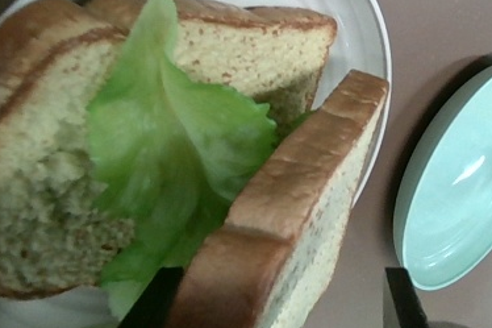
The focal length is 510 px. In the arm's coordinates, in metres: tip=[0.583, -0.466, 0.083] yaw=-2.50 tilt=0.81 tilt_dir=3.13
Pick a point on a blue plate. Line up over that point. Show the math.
Blue plate: pixel (476, 161)
Going straight down, the gripper lands at: (214, 219)
Offset right in the picture ≈ 0.260 m
Offset up in the picture ≈ -0.133 m, after correcting for the viewing angle (in raw pixels, the point is above the landing spot)
Picture right, in the arm's axes = (cos(yaw), sin(yaw)) = (cos(-2.50), sin(-2.50)) = (-0.801, -0.598)
Picture up, in the arm's axes = (-sin(yaw), cos(yaw)) = (0.598, -0.801)
Move = offset right · picture right + offset up · picture up = 0.260 · (-0.801, -0.598) + (-0.133) · (0.598, -0.801) = (-0.288, -0.049) m
Goal = tip + move = (0.583, -0.466) + (-0.288, -0.049) = (0.295, -0.515) m
Distance to move = √((-0.288)² + (-0.049)²) = 0.292 m
Lined up already (within 0.02 m)? 0.292 ≥ 0.02, so no
